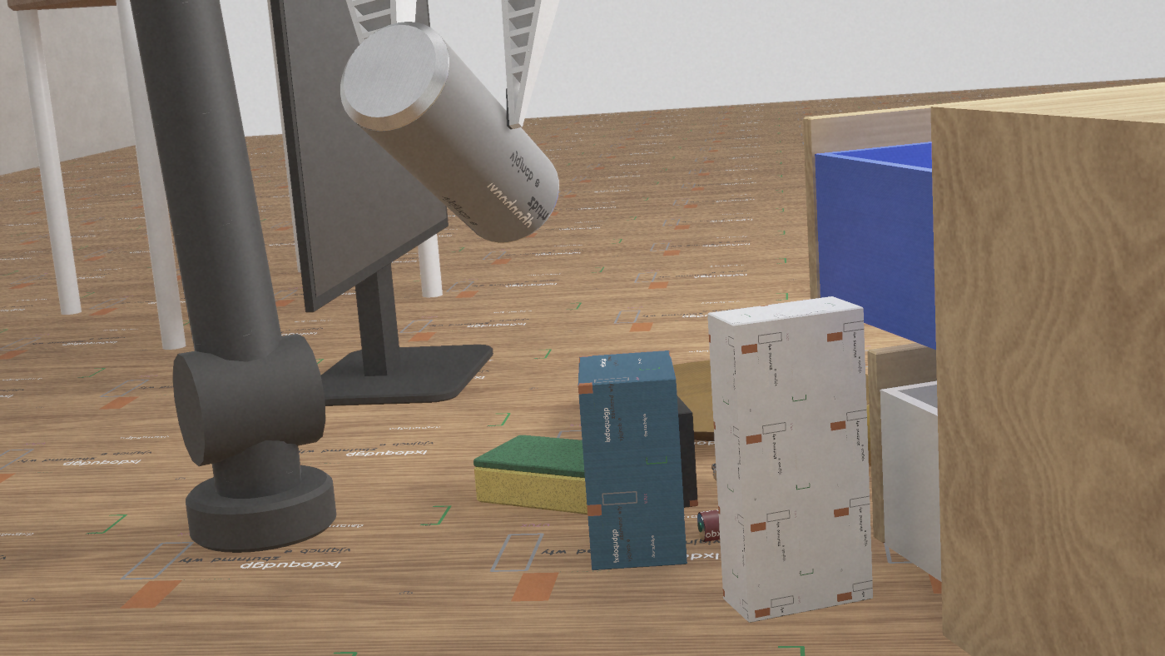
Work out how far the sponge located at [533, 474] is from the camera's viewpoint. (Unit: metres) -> Approx. 1.122m.
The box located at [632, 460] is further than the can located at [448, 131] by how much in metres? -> Approx. 0.332m.
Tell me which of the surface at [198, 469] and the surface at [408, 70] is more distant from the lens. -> The surface at [198, 469].
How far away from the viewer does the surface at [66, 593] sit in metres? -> Approx. 1.023m.
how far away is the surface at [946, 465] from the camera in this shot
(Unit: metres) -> Approx. 0.826m.
